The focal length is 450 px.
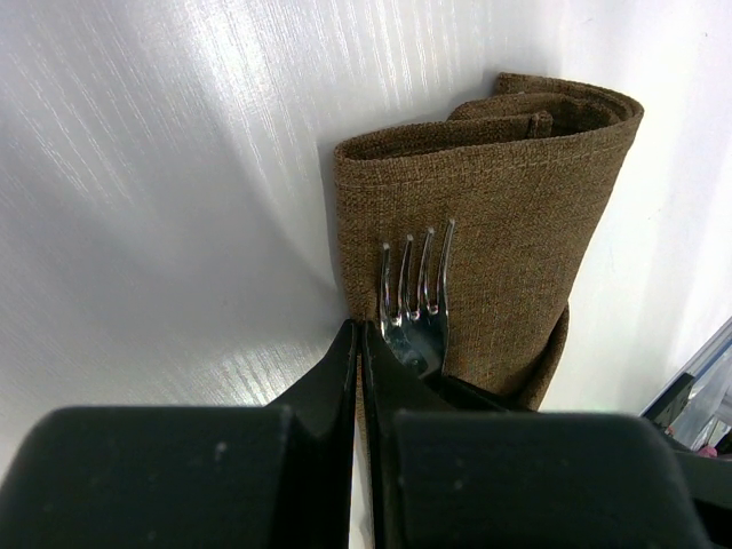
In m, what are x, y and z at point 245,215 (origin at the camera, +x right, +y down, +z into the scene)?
(-0.029, -0.015, 0.109)

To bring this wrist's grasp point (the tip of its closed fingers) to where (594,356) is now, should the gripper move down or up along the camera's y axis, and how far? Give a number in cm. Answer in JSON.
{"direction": "down", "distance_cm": 3.3}

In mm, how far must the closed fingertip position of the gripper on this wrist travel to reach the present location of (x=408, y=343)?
18

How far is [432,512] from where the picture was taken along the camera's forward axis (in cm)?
3.0

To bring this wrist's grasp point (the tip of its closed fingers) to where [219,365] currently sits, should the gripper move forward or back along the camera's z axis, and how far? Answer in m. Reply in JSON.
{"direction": "back", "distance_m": 0.026}

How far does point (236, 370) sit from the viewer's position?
0.417ft

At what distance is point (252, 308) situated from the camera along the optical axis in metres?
0.121

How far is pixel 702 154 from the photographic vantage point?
0.250m

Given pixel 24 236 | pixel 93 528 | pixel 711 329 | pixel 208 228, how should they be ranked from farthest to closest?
pixel 711 329 > pixel 208 228 > pixel 24 236 > pixel 93 528

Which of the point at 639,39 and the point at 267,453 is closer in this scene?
the point at 267,453

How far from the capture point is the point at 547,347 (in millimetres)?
188

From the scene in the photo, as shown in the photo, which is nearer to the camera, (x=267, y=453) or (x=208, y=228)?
(x=267, y=453)

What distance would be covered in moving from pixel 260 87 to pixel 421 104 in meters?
0.047

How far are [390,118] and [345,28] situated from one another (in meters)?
0.026

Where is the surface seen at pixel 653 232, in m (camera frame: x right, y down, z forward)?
(0.166, -0.026, 0.258)

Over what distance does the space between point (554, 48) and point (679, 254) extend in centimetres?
22.3

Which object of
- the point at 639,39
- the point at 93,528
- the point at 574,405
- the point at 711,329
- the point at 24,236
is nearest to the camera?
the point at 93,528

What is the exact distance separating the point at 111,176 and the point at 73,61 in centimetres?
2.1

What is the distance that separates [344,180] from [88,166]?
0.056 m

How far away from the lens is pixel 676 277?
318mm

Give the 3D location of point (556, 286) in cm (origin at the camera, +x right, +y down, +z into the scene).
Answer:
(6.7, 0.3, 15.9)

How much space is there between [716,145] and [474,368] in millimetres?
213

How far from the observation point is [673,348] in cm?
39.7

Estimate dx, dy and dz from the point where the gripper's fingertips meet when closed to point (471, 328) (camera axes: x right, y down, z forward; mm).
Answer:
(40, 0, 8)

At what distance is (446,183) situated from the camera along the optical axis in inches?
4.67

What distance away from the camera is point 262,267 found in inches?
4.64
